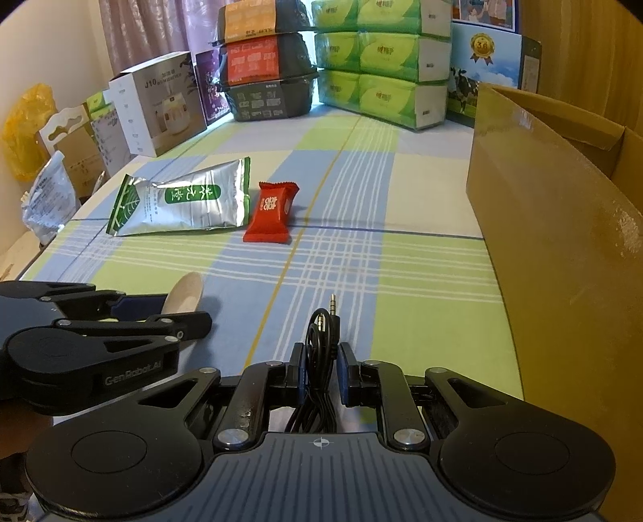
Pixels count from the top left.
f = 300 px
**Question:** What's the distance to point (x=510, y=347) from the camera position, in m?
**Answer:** around 0.171 meters

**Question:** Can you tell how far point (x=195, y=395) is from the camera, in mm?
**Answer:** around 71 millimeters

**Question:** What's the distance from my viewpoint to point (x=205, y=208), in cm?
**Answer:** around 28.5 centimeters

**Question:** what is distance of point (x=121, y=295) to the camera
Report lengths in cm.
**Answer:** around 17.0 centimeters

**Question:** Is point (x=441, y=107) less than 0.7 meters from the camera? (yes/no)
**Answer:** yes

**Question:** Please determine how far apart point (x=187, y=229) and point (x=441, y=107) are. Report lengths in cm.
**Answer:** around 44.3 centimeters

